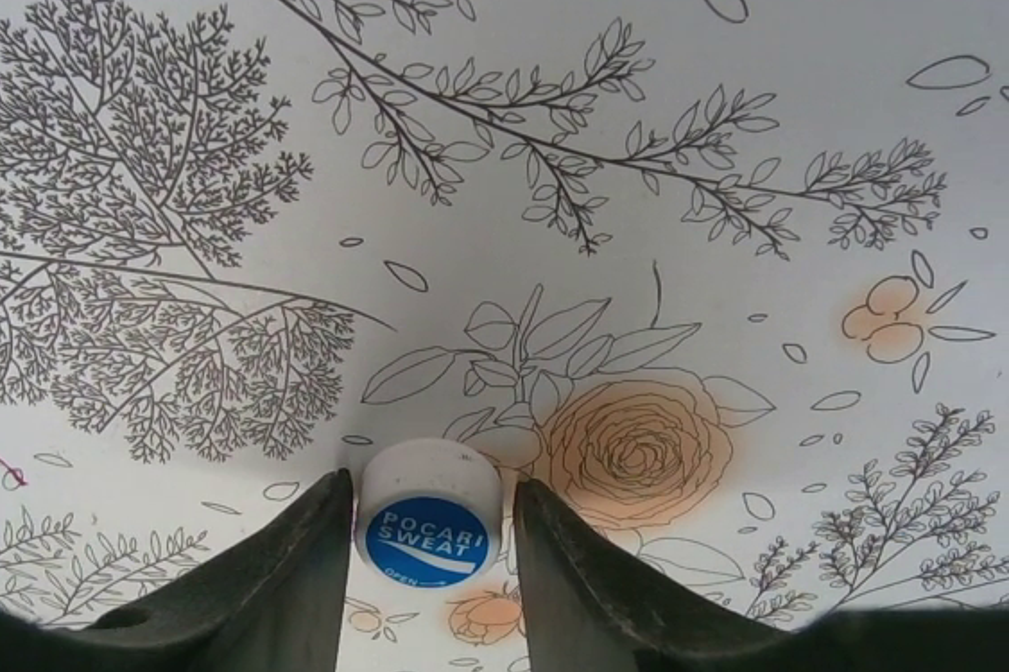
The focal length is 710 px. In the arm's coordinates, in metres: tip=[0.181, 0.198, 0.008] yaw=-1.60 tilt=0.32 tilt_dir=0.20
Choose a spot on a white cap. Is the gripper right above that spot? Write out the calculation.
White cap: pixel (429, 515)
Spot straight below the gripper: (430, 490)
Offset right in the image ≈ 0.001 m
Offset up in the image ≈ 0.006 m (measured in the arm's xy plane; from this camera angle, the point appears below the landing spot)
Image right, in the arm's axes = (cos(yaw), sin(yaw)) = (cos(-1.60), sin(-1.60)) = (-0.029, -1.000)
Image up, in the arm's axes = (-sin(yaw), cos(yaw)) = (1.000, -0.029)
Move = offset right × image right + offset up × image up = 0.001 × (-0.029, -1.000) + 0.006 × (1.000, -0.029) = (0.006, -0.001) m
Goal = tip + move = (0.181, 0.198) + (0.006, -0.001) = (0.187, 0.197) m
Length of the move = √(0.006² + (-0.001)²) = 0.006 m
Lined up (within 0.02 m)? 0.006 < 0.02, so yes
